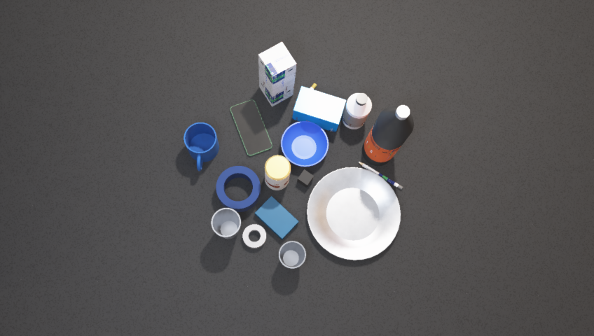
the spot at <513, 57> camera distance	1.69m.
camera-to-box @ <319, 108> distance	1.54m.
the bowl @ <305, 143> depth from viewpoint	1.58m.
